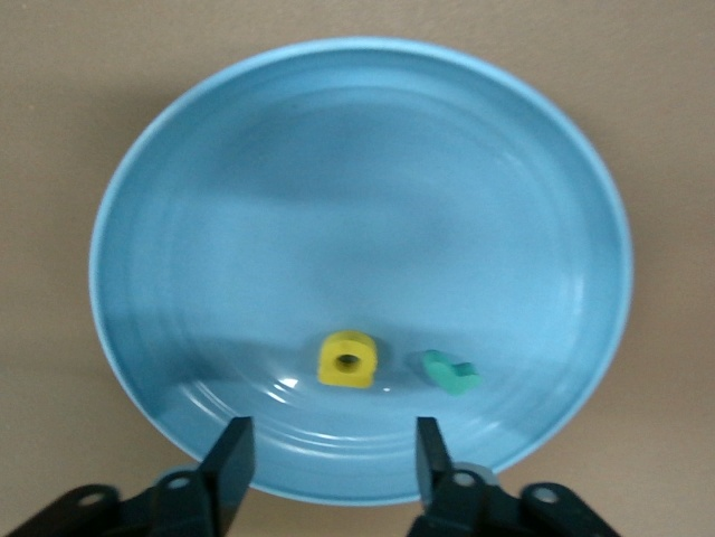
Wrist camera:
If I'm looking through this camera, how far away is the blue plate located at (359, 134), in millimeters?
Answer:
Somewhere near 151 millimetres.
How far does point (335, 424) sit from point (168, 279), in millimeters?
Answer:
Close to 104 millimetres.
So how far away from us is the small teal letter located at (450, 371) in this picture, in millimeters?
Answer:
Looks like 194 millimetres.
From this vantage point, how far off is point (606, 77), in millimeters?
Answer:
Depth: 149 millimetres.
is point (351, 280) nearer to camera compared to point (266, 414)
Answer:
yes
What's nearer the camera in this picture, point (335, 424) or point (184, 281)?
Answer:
Point (184, 281), it seems.
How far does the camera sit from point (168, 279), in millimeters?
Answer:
The depth is 170 millimetres.
